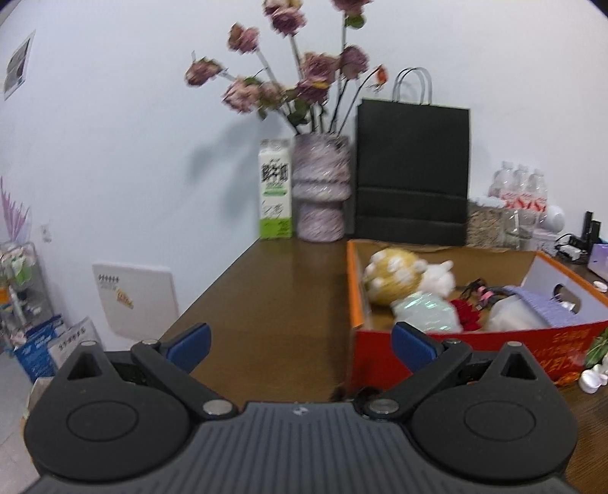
From the surface at (x=482, y=189) to the surface at (x=156, y=377) it is 81.0 centimeters.
From the viewpoint of this photo, the surface at (x=209, y=320) is 33.4 centimeters away.
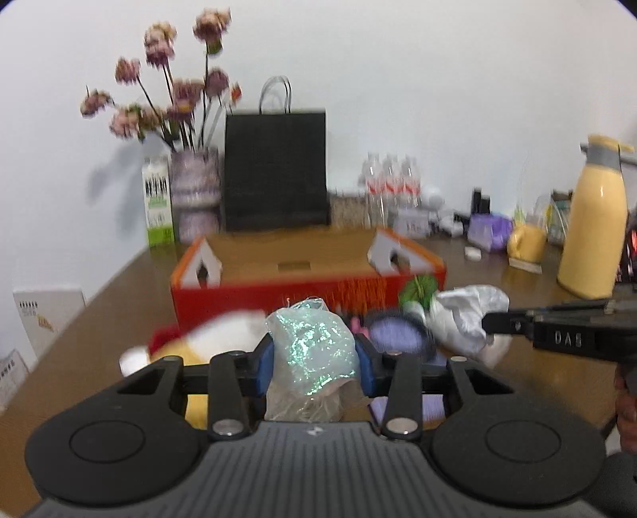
From the surface at (x=418, y=154) to the surface at (x=391, y=30) it is 43.2 centimeters.
From the viewpoint of this photo, the surface at (x=418, y=154) is 85.4 centimeters away.
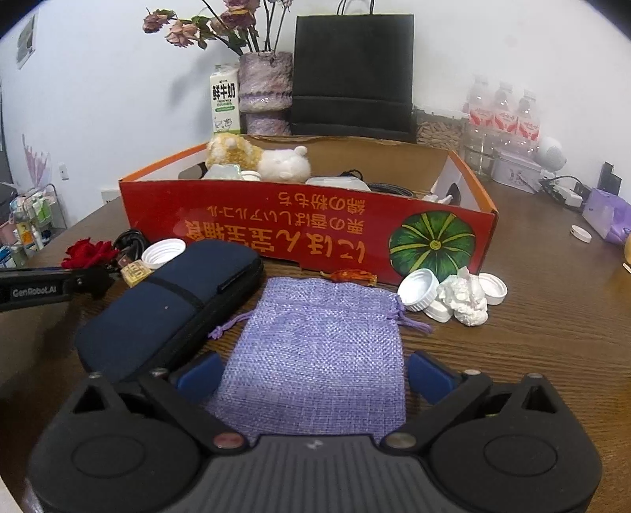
From the surface at (x=376, y=381) to the surface at (x=430, y=424) it is 8.5 centimeters.
From the viewpoint of this photo, the surface at (x=489, y=103) is 47.6 centimeters away.
